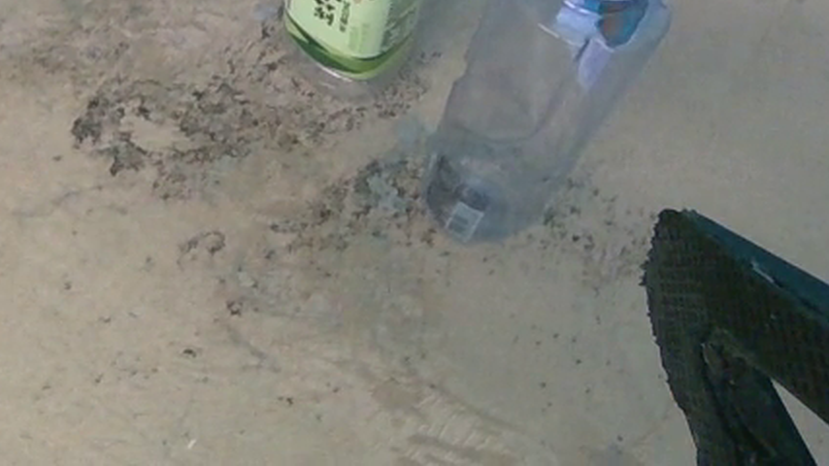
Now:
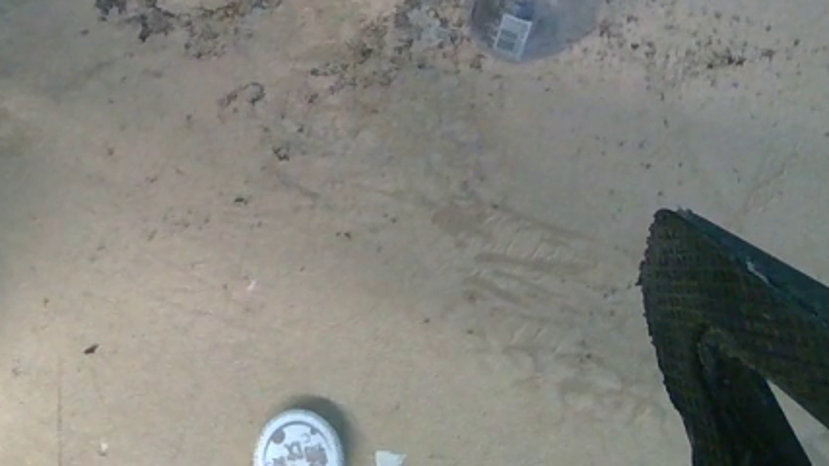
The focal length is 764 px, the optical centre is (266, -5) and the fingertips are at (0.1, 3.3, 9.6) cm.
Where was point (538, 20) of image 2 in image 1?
[489, 209]
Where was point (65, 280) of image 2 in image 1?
[5, 418]
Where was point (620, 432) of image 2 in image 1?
out of view
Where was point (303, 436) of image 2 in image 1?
out of view
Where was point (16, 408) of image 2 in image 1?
out of view
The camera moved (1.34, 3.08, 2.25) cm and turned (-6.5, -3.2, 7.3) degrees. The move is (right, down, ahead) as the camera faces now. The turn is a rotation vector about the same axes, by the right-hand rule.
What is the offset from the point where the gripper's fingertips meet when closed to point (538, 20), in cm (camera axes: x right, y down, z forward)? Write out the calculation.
Match in image 1: (489, 209)
Lens distortion: small
With the camera's turn undone = (489, 209) rotated by (6.5, 3.2, -7.3) degrees = (550, 89)
Parallax in y = 89 - 20 = 69 px
Pixels from centre = 89 - (-5) = 94 px
Depth = (focal length * move down - pixels from centre * move ahead) / parallax = (764 * 3.08 - 94 * 2.25) / 69 = (2353.12 - 211.5) / 69 = 2141.62 / 69 = 31.0 cm
Right of the camera = (x - centre x) * depth / focal length = (538 - 266) * 31.0 / 764 = 11.0 cm
Down from the camera = (y - centre y) * depth / focal length = (20 - (-5)) * 31.0 / 764 = 1.0 cm
From the fingertips = (right, down, depth) - fingertips = (11.0, 1.0, 31.0) - (0.1, 3.3, 9.6) = (10.9, -2.3, 21.4) cm
Would closing now pinch that exact spot? no
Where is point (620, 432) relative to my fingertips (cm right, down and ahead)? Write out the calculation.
Match in image 1: out of view, so can't triangulate
Depth by eye: about 25.4 cm
Right of the camera: about 11.9 cm
Down from the camera: about 14.7 cm
From the fingertips = (right, down, depth) - fingertips = (11.9, 14.7, 25.4) - (0.1, 3.3, 9.6) = (11.8, 11.4, 15.8) cm
Would closing now pinch that exact spot? no
